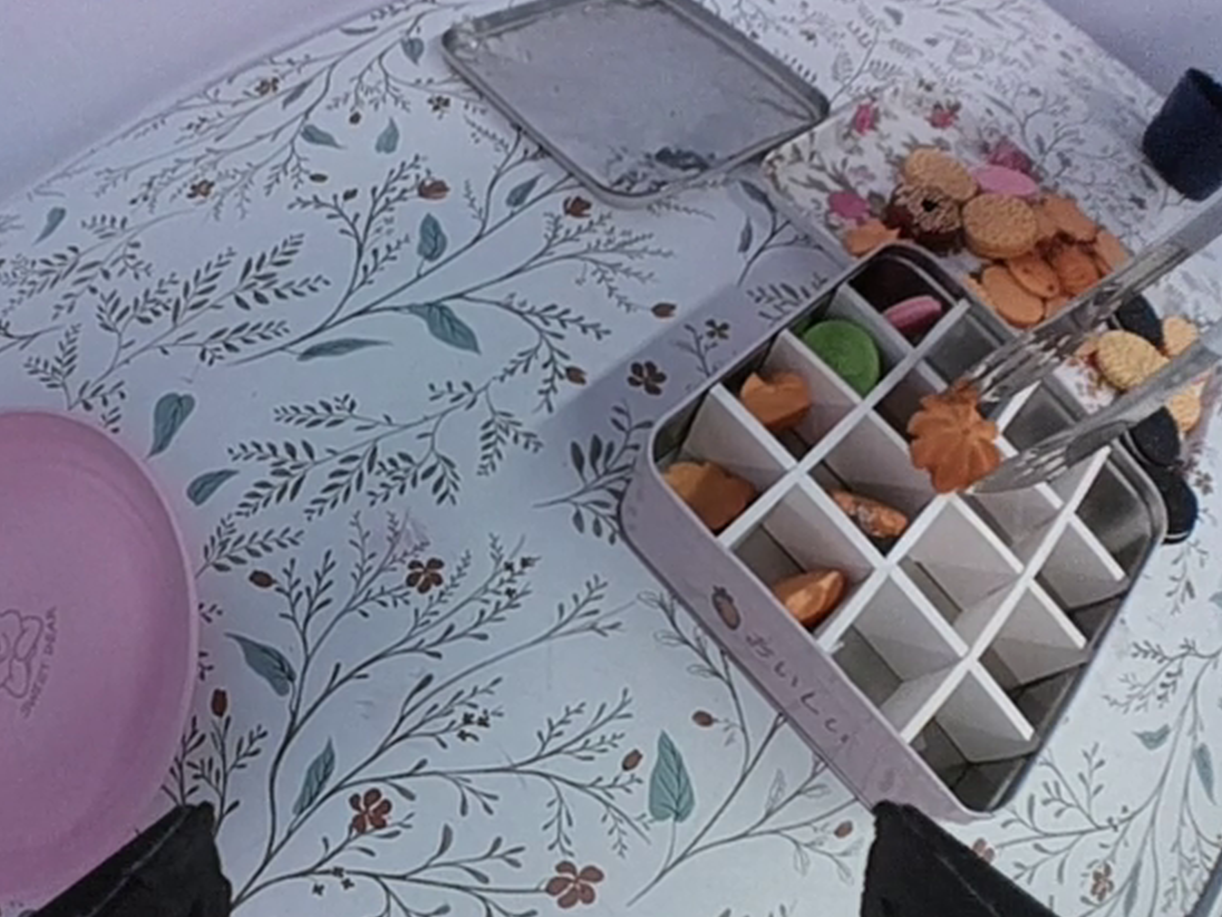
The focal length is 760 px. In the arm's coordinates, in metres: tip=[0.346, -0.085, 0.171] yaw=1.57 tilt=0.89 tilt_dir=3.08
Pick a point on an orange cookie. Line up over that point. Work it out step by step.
Orange cookie: at (1022, 306)
Spot straight below the gripper: (509, 828)
Error right in the image: about 0.276 m
Error up in the image: about 0.241 m
Image right, in the arm's axes = (cos(yaw), sin(yaw)) = (cos(1.57), sin(1.57)) = (0.001, 1.000)
Image up, in the arm's axes = (-sin(yaw), cos(yaw)) = (-1.000, 0.001)
Move = error right * image right + error up * image up = 0.276 * (0.001, 1.000) + 0.241 * (-1.000, 0.001) = (-0.241, 0.276) m
Target = tip + move = (0.346, -0.085) + (-0.241, 0.276) = (0.105, 0.191) m
Distance to move = sqrt((-0.241)^2 + 0.276^2) = 0.366 m
Already lined up (within 0.02 m)? 0.366 >= 0.02, so no
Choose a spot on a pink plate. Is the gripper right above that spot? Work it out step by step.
Pink plate: at (16, 619)
Spot straight below the gripper: (509, 828)
Error right in the image: about -0.203 m
Error up in the image: about 0.062 m
Image right, in the arm's axes = (cos(yaw), sin(yaw)) = (cos(1.57), sin(1.57)) = (0.001, 1.000)
Image up, in the arm's axes = (-sin(yaw), cos(yaw)) = (-1.000, 0.001)
Move = error right * image right + error up * image up = -0.203 * (0.001, 1.000) + 0.062 * (-1.000, 0.001) = (-0.062, -0.203) m
Target = tip + move = (0.346, -0.085) + (-0.062, -0.203) = (0.284, -0.288) m
Distance to move = sqrt((-0.062)^2 + (-0.203)^2) = 0.212 m
Lined up (within 0.02 m)? 0.212 >= 0.02, so no
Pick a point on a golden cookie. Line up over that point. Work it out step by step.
Golden cookie: at (1002, 228)
Spot straight below the gripper: (509, 828)
Error right in the image: about 0.277 m
Error up in the image: about 0.292 m
Image right, in the arm's axes = (cos(yaw), sin(yaw)) = (cos(1.57), sin(1.57)) = (0.001, 1.000)
Image up, in the arm's axes = (-sin(yaw), cos(yaw)) = (-1.000, 0.001)
Move = error right * image right + error up * image up = 0.277 * (0.001, 1.000) + 0.292 * (-1.000, 0.001) = (-0.292, 0.277) m
Target = tip + move = (0.346, -0.085) + (-0.292, 0.277) = (0.054, 0.192) m
Distance to move = sqrt((-0.292)^2 + 0.277^2) = 0.402 m
Already lined up (within 0.02 m)? 0.402 >= 0.02, so no
